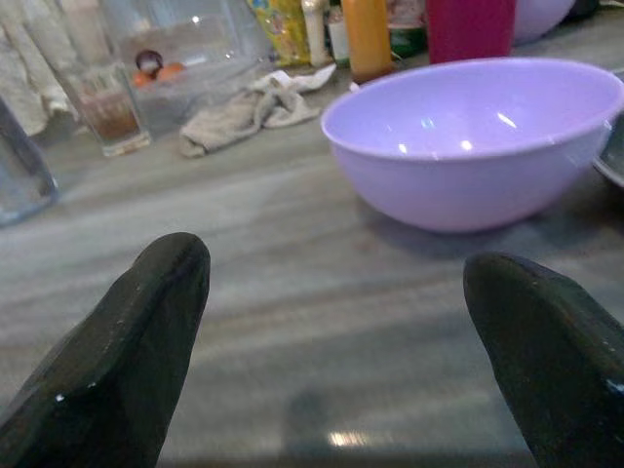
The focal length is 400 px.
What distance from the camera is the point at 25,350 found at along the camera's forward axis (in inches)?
8.04

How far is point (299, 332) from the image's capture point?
0.566 ft

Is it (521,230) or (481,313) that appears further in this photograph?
(521,230)

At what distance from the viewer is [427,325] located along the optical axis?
161 millimetres

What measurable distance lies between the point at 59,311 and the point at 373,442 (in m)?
0.19

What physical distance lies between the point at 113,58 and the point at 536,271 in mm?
492

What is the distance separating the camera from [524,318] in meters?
0.08

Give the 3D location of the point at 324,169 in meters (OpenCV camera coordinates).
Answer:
(0.007, -0.050, 0.305)

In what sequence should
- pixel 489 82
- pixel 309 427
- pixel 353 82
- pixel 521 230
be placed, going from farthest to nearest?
1. pixel 353 82
2. pixel 489 82
3. pixel 521 230
4. pixel 309 427

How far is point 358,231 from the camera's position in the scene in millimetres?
227

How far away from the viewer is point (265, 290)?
0.660 ft

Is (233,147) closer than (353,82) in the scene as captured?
Yes

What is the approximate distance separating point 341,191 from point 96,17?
345mm

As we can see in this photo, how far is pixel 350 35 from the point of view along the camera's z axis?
463 mm

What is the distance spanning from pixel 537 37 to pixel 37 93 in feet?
2.69

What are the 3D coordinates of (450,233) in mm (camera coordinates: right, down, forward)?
(71, 0, 205)

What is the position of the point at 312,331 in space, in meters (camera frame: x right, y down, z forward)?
(-0.001, 0.042, 0.172)

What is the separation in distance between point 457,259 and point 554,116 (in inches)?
3.85

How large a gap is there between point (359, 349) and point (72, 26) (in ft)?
1.44

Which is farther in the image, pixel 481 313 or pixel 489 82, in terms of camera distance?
pixel 489 82

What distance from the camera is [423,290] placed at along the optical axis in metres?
0.18

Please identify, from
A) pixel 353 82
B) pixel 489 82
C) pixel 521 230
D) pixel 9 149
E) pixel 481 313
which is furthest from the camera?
pixel 353 82

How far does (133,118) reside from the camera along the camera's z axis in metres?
0.47
